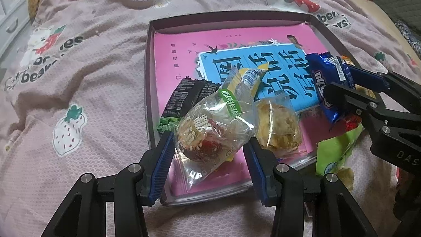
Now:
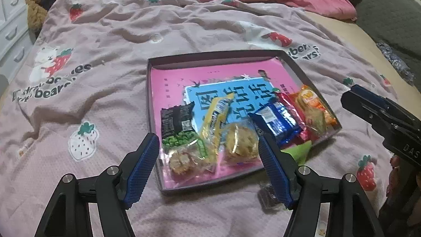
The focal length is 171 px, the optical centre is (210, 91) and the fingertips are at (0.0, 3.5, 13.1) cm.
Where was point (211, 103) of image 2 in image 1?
[235, 74]
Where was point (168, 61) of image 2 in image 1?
[176, 23]
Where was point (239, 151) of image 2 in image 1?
[275, 142]
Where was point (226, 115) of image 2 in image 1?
[257, 89]
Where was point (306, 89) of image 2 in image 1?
[345, 59]
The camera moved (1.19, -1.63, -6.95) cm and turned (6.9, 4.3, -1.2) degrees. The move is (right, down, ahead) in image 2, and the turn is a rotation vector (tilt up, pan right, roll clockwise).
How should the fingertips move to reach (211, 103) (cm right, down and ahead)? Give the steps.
Same point in image 1: (235, 74)
Lens distortion: small
Corrected for the turn = (235, 74) rotated by (-6.9, -4.3, 1.2) degrees = (222, 95)
Shift in x = 222 - 211 = 11 px
Pixels from centre = 222 - 210 = 12 px
Depth = (focal length × move right - pixels from centre × move ahead) / shift = (171 × 1.19 - 12 × (-6.95)) / 11 = (203.49 - (-83.4)) / 11 = 286.89 / 11 = 26.1 cm
Right of the camera ≈ 0.2 cm
Down from the camera ≈ 2.0 cm
From the fingertips = (right, down, depth) - fingertips = (0.2, 2.0, 26.1) - (0.0, 3.5, 13.1) = (0.2, -1.5, 13.0) cm
If I closed now, would that point be between the fingertips? no
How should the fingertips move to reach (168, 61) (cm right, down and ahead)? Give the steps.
Same point in image 1: (176, 23)
Lens distortion: too large to triangulate
Estimated depth ≈ 30.9 cm
Right of the camera ≈ -7.8 cm
Down from the camera ≈ -5.5 cm
From the fingertips = (right, down, depth) - fingertips = (-7.8, -5.5, 30.9) - (0.0, 3.5, 13.1) = (-7.8, -9.0, 17.8) cm
If I closed now, would that point be between the fingertips? no
